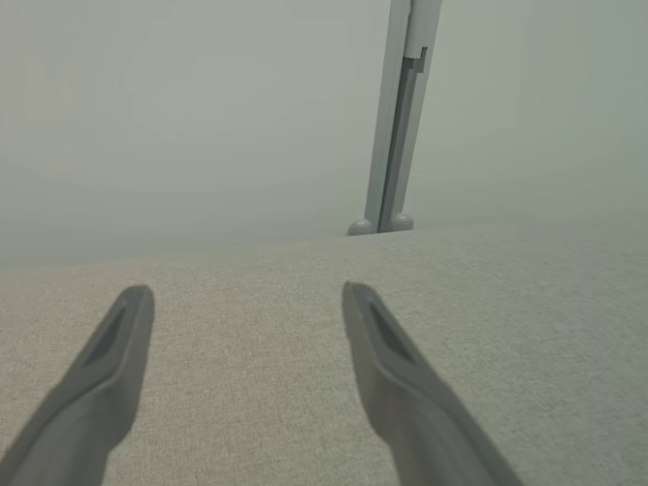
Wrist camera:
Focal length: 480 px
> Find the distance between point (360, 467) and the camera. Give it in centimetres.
24.6
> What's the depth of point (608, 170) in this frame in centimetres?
91.5
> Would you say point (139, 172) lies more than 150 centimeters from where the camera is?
No.
